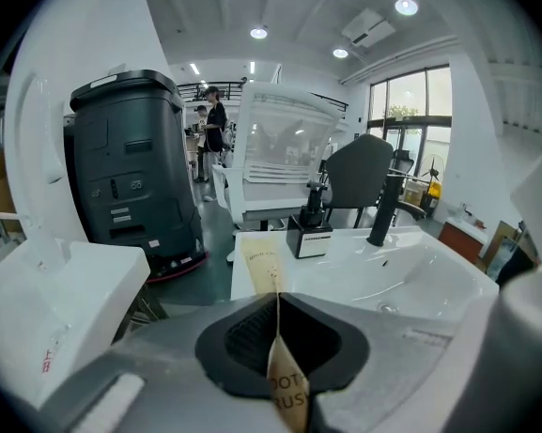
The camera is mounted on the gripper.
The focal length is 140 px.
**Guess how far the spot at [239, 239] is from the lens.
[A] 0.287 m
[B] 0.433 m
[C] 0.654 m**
A

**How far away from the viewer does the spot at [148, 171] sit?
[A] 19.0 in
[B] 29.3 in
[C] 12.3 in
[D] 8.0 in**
A

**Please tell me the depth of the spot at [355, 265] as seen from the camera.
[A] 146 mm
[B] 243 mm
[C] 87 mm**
B

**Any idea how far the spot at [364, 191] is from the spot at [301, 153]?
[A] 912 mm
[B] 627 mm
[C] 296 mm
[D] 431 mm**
D

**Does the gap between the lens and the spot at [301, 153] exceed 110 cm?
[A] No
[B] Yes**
A

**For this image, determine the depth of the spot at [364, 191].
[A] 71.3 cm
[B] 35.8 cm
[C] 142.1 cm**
A

